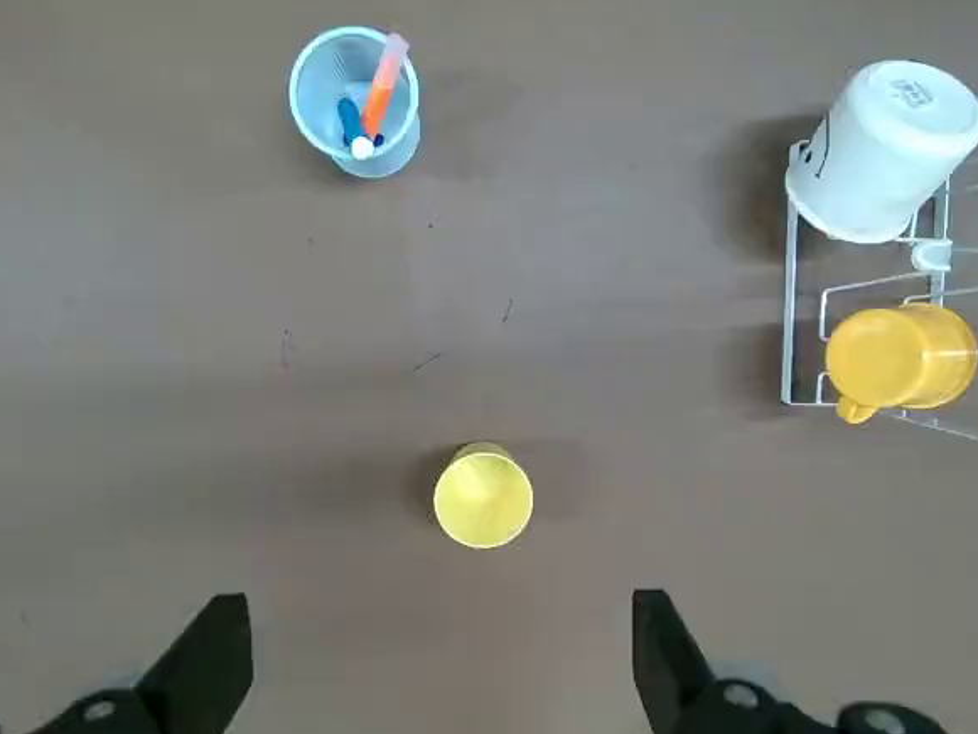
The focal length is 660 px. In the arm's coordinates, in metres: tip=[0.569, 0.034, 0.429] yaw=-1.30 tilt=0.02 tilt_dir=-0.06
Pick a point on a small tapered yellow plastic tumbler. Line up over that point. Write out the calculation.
Small tapered yellow plastic tumbler: pixel (484, 496)
Going straight down, the gripper lands at: (472, 379)
Offset right in the picture ≈ 0.010 m
Offset up in the picture ≈ -0.089 m
Picture right, in the arm's axes = (cos(yaw), sin(yaw)) = (cos(-1.30), sin(-1.30)) = (0.267, -0.964)
Picture up, in the arm's axes = (-sin(yaw), cos(yaw)) = (0.964, 0.267)
Move = offset right × picture right + offset up × picture up = 0.010 × (0.267, -0.964) + (-0.089) × (0.964, 0.267) = (-0.083, -0.033) m
Goal = tip + move = (0.569, 0.034) + (-0.083, -0.033) = (0.486, 0.001) m
Distance to move = √((-0.083)² + (-0.033)²) = 0.089 m
Lined up already (within 0.02 m)? 0.089 ≥ 0.02, so no
